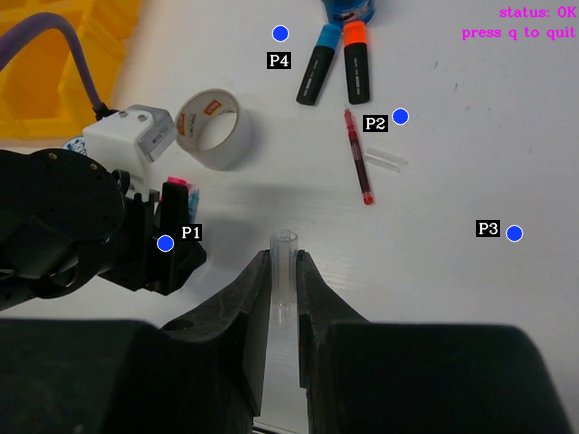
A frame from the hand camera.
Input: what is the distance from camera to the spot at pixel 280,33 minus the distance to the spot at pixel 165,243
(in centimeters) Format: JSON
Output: {"answer_cm": 16.4}
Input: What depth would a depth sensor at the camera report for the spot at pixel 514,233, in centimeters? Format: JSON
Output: {"answer_cm": 32.6}
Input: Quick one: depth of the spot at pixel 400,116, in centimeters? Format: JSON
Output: {"answer_cm": 39.0}
